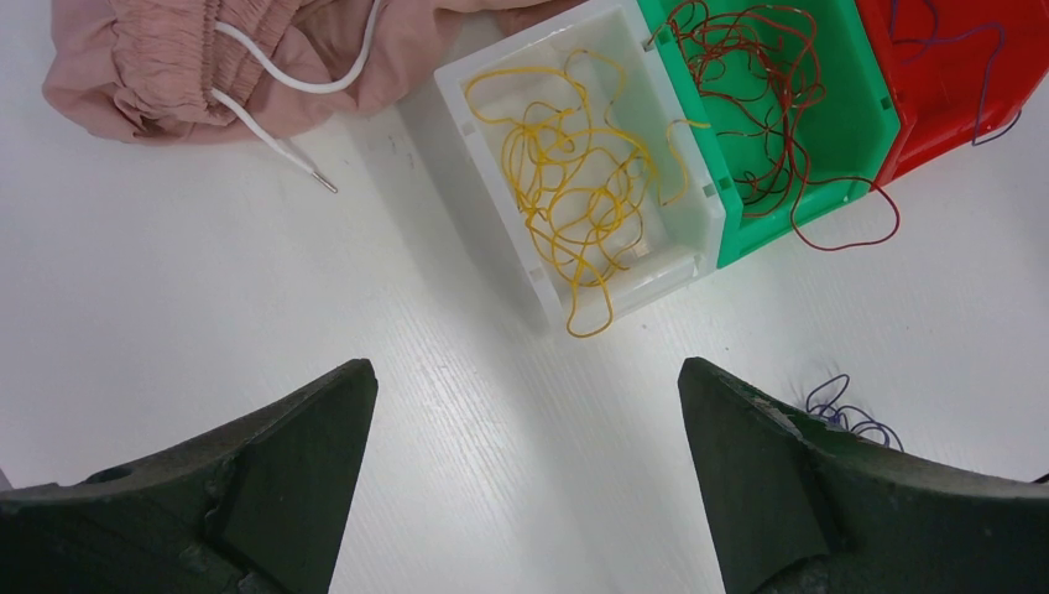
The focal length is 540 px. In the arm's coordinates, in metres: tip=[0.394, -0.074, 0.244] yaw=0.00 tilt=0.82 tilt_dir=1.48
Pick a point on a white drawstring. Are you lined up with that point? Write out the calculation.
White drawstring: at (311, 87)
Going straight down, the gripper lands at: (500, 303)
Error right in the picture ~ -0.109 m
Error up in the picture ~ 0.131 m
Picture right, in the arm's axes = (cos(yaw), sin(yaw)) = (cos(0.00), sin(0.00)) = (1.000, 0.000)
Picture up, in the arm's axes = (-sin(yaw), cos(yaw)) = (0.000, 1.000)
Move = error right * picture right + error up * picture up = -0.109 * (1.000, 0.000) + 0.131 * (0.000, 1.000) = (-0.109, 0.131) m
Goal = tip + move = (0.394, -0.074) + (-0.109, 0.131) = (0.285, 0.057) m
Distance to move = sqrt((-0.109)**2 + 0.131**2) = 0.170 m
Lined up (within 0.02 m)? 0.170 >= 0.02, so no
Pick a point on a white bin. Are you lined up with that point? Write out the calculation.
White bin: at (672, 259)
Going straight down, the gripper lands at: (500, 303)
Error right in the picture ~ 0.112 m
Error up in the picture ~ 0.030 m
Picture right, in the arm's axes = (cos(yaw), sin(yaw)) = (cos(0.00), sin(0.00)) = (1.000, 0.000)
Picture up, in the arm's axes = (-sin(yaw), cos(yaw)) = (0.000, 1.000)
Move = error right * picture right + error up * picture up = 0.112 * (1.000, 0.000) + 0.030 * (0.000, 1.000) = (0.112, 0.030) m
Goal = tip + move = (0.394, -0.074) + (0.112, 0.030) = (0.506, -0.044) m
Distance to move = sqrt(0.112**2 + 0.030**2) = 0.116 m
Lined up (within 0.02 m)? 0.116 >= 0.02, so no
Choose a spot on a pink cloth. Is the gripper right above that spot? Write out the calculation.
Pink cloth: at (144, 61)
Going straight down, the gripper lands at: (500, 303)
Error right in the picture ~ -0.186 m
Error up in the picture ~ 0.136 m
Picture right, in the arm's axes = (cos(yaw), sin(yaw)) = (cos(0.00), sin(0.00)) = (1.000, 0.000)
Picture up, in the arm's axes = (-sin(yaw), cos(yaw)) = (0.000, 1.000)
Move = error right * picture right + error up * picture up = -0.186 * (1.000, 0.000) + 0.136 * (0.000, 1.000) = (-0.186, 0.136) m
Goal = tip + move = (0.394, -0.074) + (-0.186, 0.136) = (0.208, 0.062) m
Distance to move = sqrt((-0.186)**2 + 0.136**2) = 0.230 m
Lined up (within 0.02 m)? 0.230 >= 0.02, so no
